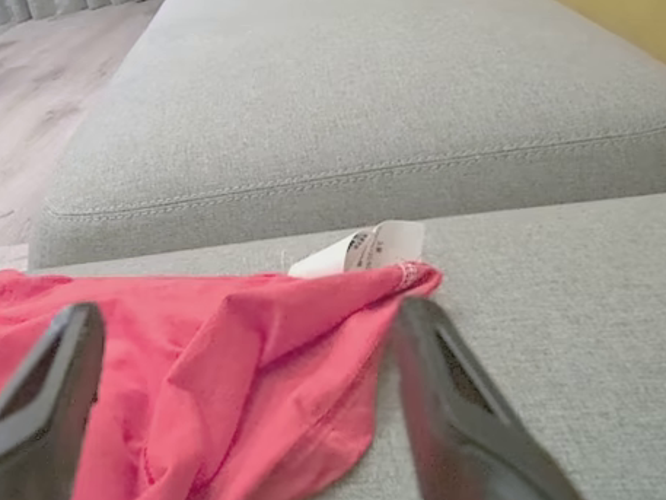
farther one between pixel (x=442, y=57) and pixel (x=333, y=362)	pixel (x=442, y=57)
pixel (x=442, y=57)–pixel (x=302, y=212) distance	211 millimetres
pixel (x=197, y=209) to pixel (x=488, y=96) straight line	237 millimetres
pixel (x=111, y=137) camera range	603 millimetres
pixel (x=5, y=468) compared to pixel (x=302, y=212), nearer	pixel (x=5, y=468)
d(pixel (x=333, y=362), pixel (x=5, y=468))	169 millimetres
